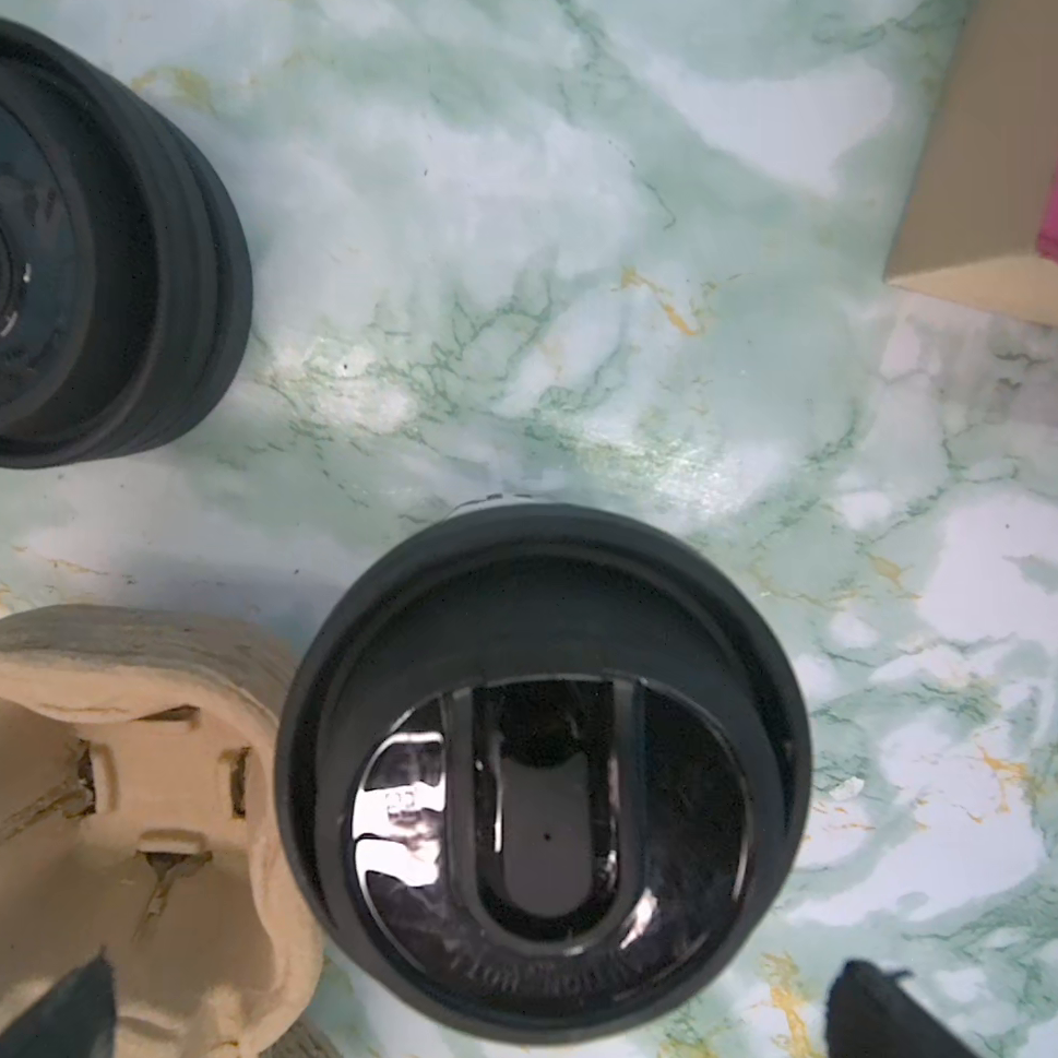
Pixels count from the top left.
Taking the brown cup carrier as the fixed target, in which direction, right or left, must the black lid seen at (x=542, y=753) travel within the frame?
Left.

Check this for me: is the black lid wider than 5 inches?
Nope.

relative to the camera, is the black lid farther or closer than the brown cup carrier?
Closer.

